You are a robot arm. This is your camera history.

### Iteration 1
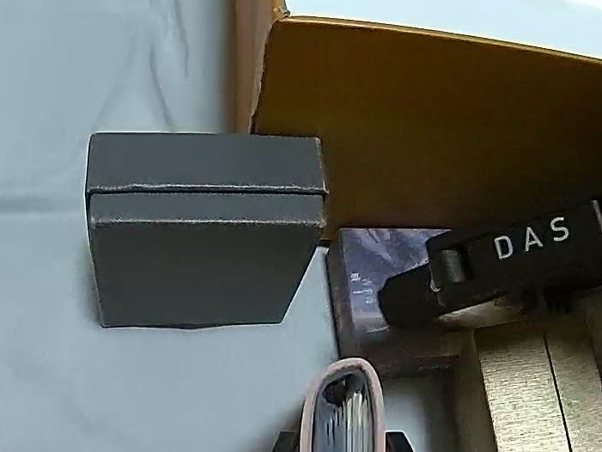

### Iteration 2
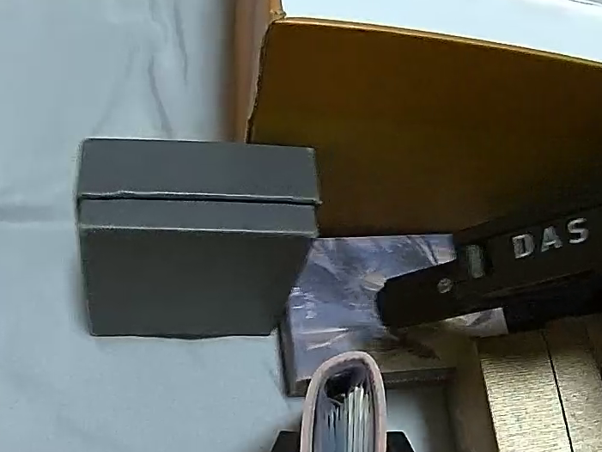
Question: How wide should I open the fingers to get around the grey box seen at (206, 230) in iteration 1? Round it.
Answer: approximately 7 centimeters

